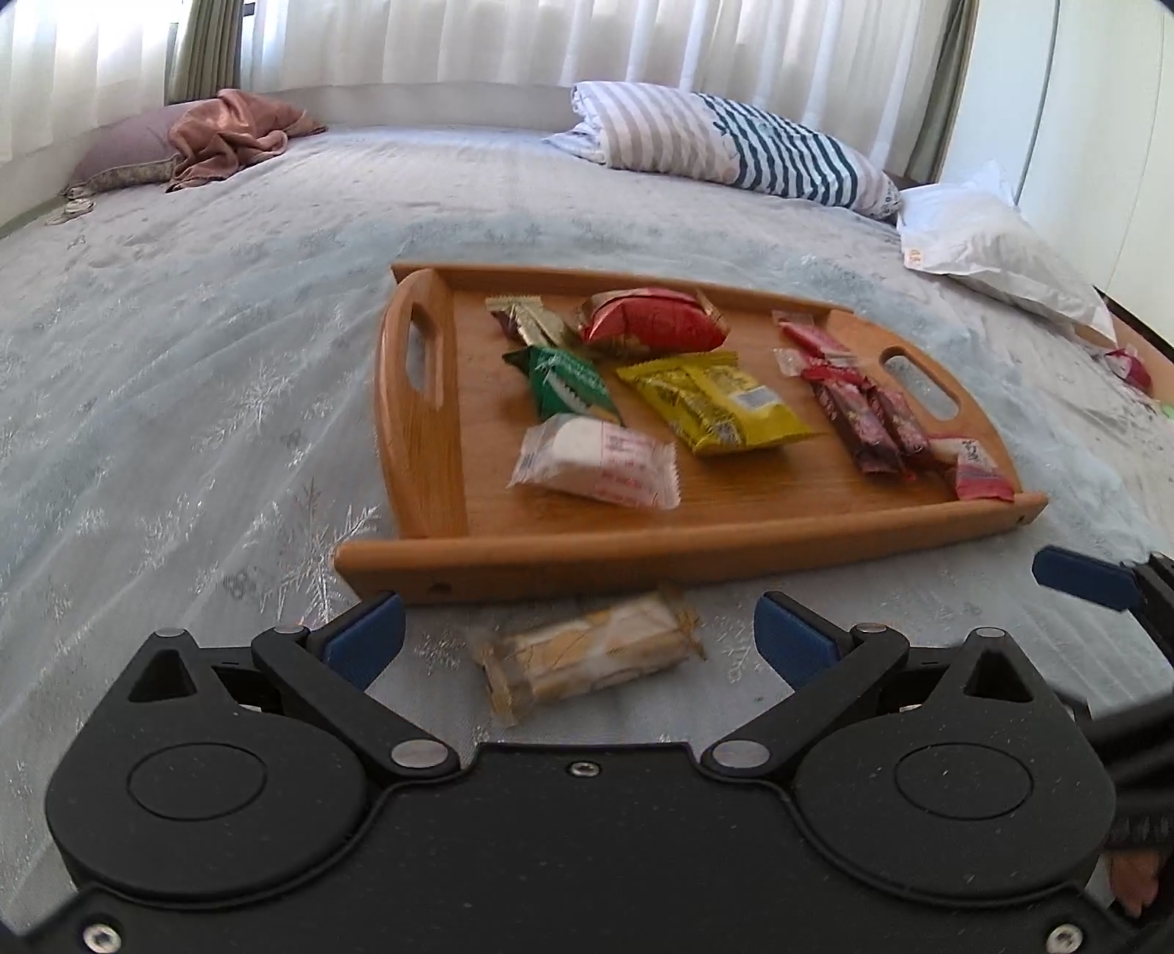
I'd like to know which is nearer the camera: the green pack at column 568, row 378 or the wooden tray at column 675, row 546. Answer in a sentence.
=> Of the two, the green pack at column 568, row 378 and the wooden tray at column 675, row 546, the one nearest the camera is the wooden tray.
I'd like to know which is nearer the camera: the white pack at column 593, row 459 or the red bag at column 652, row 319. Answer in a sentence.
=> Of the two, the white pack at column 593, row 459 and the red bag at column 652, row 319, the one nearest the camera is the white pack.
I'd like to know which is nearer the camera: the yellow pack at column 715, row 399 or the gold pack at column 528, row 319. Answer in a sentence.
=> Of the two, the yellow pack at column 715, row 399 and the gold pack at column 528, row 319, the one nearest the camera is the yellow pack.
I'd like to know which is nearer the camera: the pink pack at column 976, row 473 or the bedspread at column 183, row 410. Answer in a sentence.
=> Of the two, the pink pack at column 976, row 473 and the bedspread at column 183, row 410, the one nearest the camera is the bedspread.
If I'm looking through this camera, how far away is the tan wafer pack at column 587, row 656? Answer in a sentence.
=> The tan wafer pack at column 587, row 656 lies at roughly 6.0 in from the camera.
Okay, and how long is the white pack at column 593, row 459? Answer in a sentence.
=> Lengthwise, the white pack at column 593, row 459 comes in at around 2.5 in.
